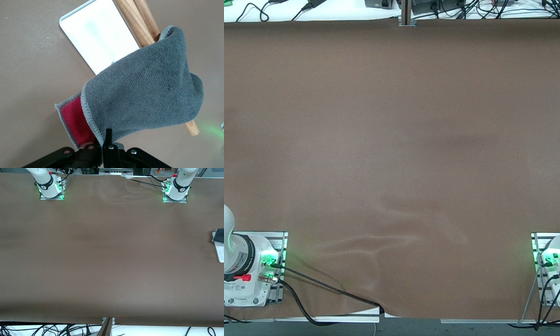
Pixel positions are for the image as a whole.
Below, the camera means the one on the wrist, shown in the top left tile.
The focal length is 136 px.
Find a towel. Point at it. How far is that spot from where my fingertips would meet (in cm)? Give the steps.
Where the fingertips would meet: at (104, 136), depth ~ 16.4 cm
Towel: at (147, 95), depth ~ 14.3 cm
Forward = object depth - fingertip depth = 14.3 - 16.4 = -2.1 cm
Right of the fingertips ~ 4.6 cm
Down from the fingertips ~ -5.2 cm
Total distance = sqrt(forward**2 + right**2 + down**2) = sqrt((-2.1)**2 + 4.6**2 + (-5.2)**2) = 7.3 cm
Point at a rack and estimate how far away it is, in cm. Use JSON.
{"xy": [136, 22], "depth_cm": 17.0}
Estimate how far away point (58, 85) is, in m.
0.223
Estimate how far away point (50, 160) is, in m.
0.098
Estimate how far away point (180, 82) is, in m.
0.141
